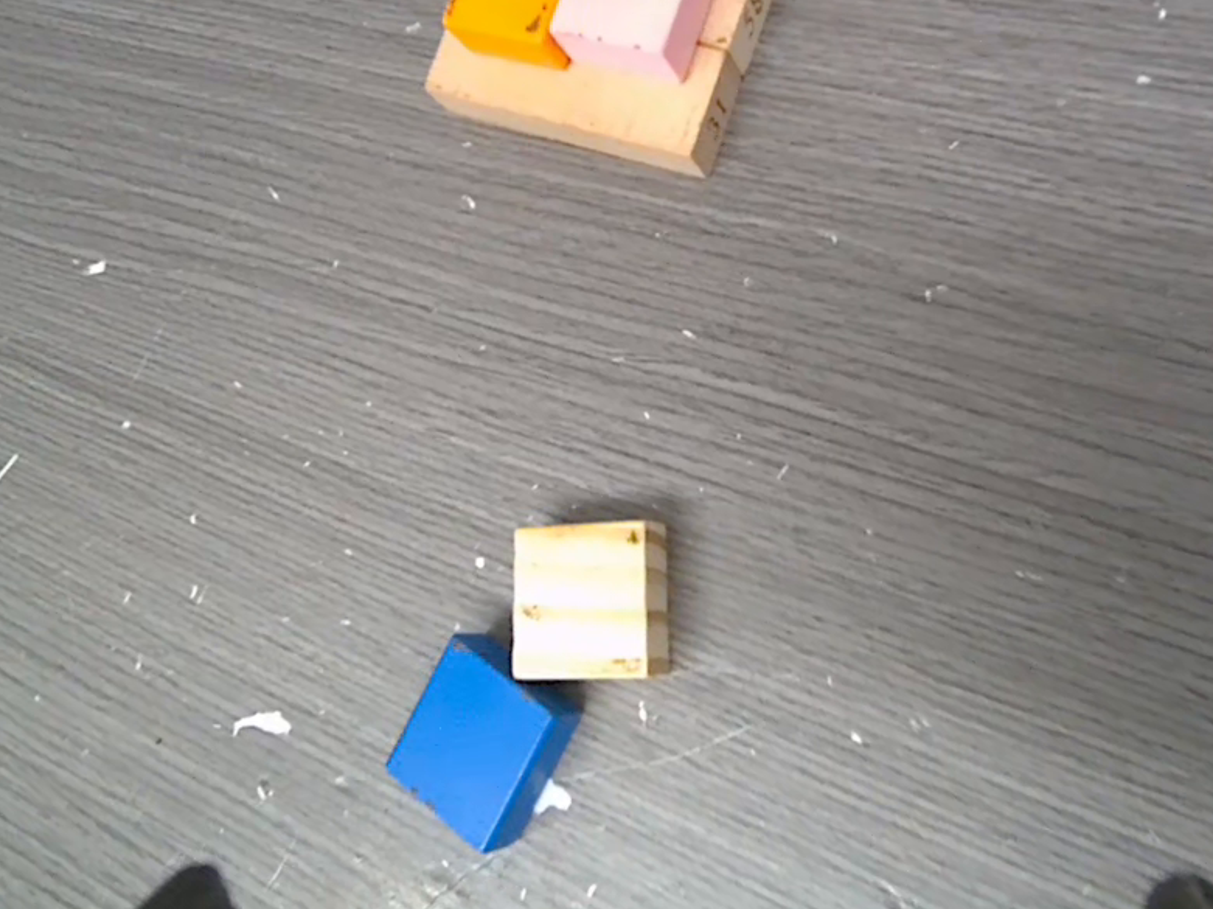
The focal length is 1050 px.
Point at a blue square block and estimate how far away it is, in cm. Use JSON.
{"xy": [488, 731], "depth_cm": 21.4}
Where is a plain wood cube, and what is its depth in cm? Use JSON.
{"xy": [590, 575], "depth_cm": 21.6}
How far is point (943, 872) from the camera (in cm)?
19.5
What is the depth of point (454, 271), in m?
0.261
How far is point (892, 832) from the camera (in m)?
0.199
